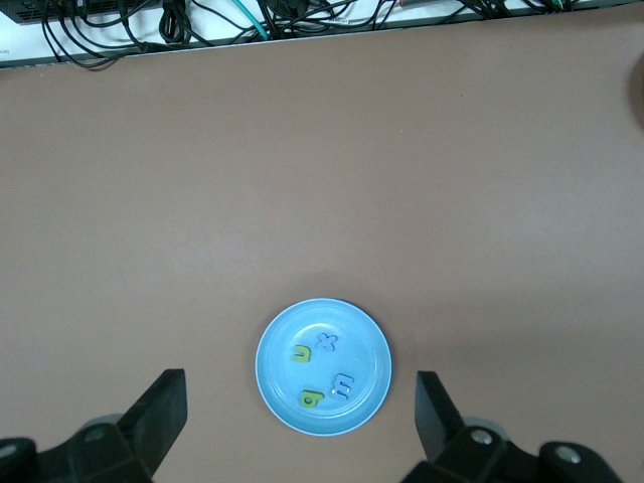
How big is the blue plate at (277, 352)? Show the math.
Physical span ≈ 20.0 cm
Edges: (323, 298), (323, 436)
Apparent span = 436 − 298 = 138 px
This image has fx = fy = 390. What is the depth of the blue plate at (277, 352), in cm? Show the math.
Distance = focal length × physical span ÷ apparent span = 390 × 20.0 ÷ 138 = 56.5 cm
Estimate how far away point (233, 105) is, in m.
0.627
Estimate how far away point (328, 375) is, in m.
0.586
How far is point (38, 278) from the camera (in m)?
0.625
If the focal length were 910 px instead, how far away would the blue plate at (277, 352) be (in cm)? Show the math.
Distance = focal length × physical span ÷ apparent span = 910 × 20.0 ÷ 138 = 131.9 cm
